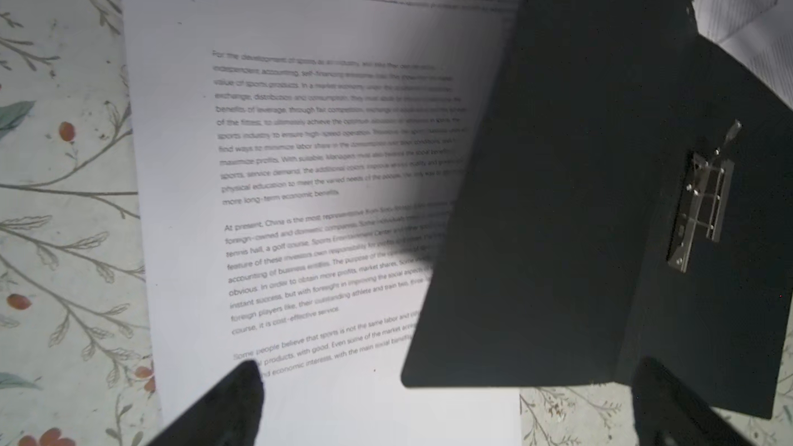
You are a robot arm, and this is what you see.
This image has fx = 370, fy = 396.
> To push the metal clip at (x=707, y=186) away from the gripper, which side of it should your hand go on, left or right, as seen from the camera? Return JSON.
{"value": "left"}
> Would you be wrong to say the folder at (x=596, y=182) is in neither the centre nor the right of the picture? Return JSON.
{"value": "yes"}
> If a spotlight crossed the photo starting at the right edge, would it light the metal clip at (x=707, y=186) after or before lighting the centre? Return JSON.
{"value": "before"}
